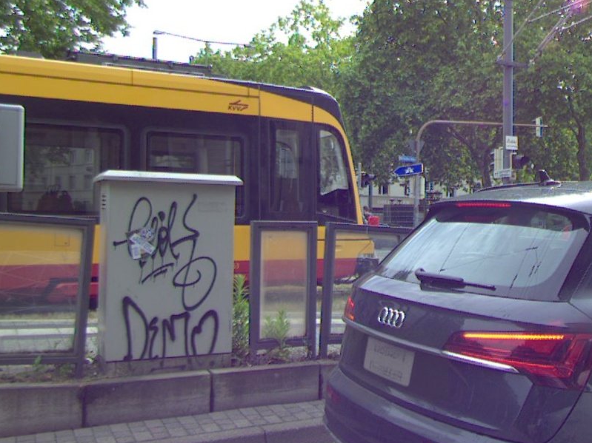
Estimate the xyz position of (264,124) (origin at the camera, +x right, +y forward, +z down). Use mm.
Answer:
(-436, 11307, -1426)

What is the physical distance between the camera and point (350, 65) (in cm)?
4695

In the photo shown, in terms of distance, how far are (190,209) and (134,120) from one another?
19.8 ft

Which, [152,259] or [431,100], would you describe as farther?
[431,100]

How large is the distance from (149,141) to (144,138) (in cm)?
10

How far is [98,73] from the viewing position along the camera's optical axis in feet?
34.2

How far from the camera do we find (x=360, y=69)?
148 ft

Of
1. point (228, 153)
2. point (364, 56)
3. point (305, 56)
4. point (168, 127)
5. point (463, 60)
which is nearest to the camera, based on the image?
point (168, 127)

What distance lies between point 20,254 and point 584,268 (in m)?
8.77

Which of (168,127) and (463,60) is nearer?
(168,127)

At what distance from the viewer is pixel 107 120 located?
34.2 ft

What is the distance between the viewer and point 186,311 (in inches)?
193

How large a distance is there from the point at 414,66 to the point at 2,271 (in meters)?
41.3

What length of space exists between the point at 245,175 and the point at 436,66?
3621cm

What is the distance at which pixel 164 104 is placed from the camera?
35.2ft

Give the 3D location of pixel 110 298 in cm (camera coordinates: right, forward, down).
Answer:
(-113, 476, 46)

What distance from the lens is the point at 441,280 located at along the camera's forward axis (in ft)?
9.49

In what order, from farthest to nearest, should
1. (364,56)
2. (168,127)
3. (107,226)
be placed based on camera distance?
1. (364,56)
2. (168,127)
3. (107,226)

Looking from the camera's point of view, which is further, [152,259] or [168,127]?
[168,127]

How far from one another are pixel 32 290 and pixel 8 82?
2.61 metres

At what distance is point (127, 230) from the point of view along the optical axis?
480 cm

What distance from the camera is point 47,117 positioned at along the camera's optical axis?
10.1 meters

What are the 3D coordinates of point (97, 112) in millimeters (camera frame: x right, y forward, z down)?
(-2627, 10355, -1431)
